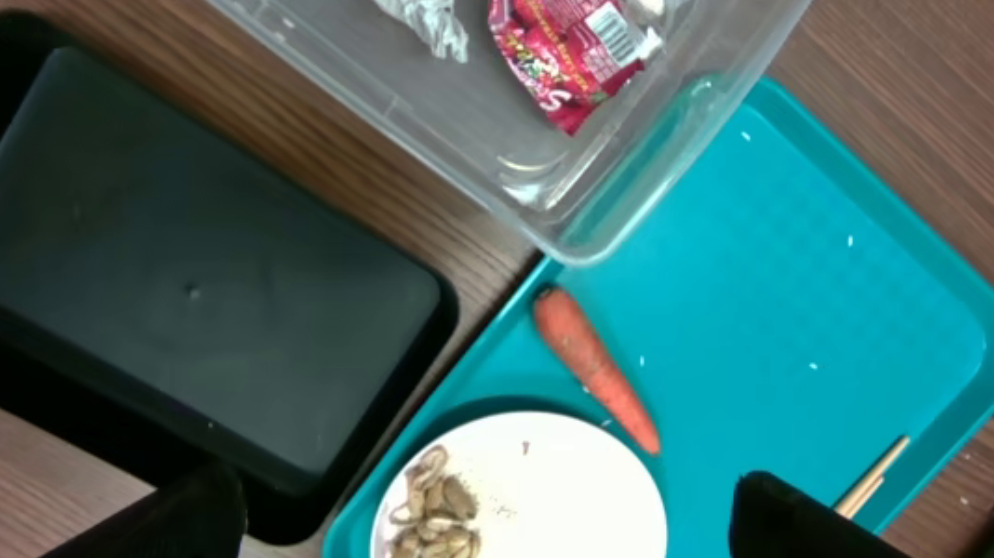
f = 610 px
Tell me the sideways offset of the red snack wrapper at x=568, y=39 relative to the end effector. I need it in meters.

0.041 m to the right

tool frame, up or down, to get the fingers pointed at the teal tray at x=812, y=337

down

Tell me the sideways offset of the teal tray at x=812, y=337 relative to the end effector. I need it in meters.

0.208 m to the right

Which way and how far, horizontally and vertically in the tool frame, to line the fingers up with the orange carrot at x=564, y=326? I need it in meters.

0.042 m to the right, then 0.102 m down

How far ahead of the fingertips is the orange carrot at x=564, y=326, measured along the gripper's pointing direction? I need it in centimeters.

22.6 cm

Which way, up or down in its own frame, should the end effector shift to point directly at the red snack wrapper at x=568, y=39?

up

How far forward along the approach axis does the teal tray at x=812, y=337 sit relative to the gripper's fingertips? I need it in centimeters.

26.2 cm

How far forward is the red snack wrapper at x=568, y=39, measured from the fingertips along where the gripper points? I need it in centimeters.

26.8 cm

